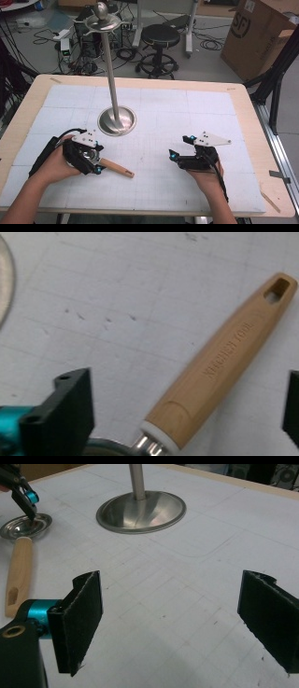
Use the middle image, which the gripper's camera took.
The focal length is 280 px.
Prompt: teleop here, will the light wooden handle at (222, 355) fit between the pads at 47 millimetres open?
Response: yep

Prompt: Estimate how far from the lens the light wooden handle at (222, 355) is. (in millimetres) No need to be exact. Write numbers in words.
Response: one hundred thirty-one millimetres

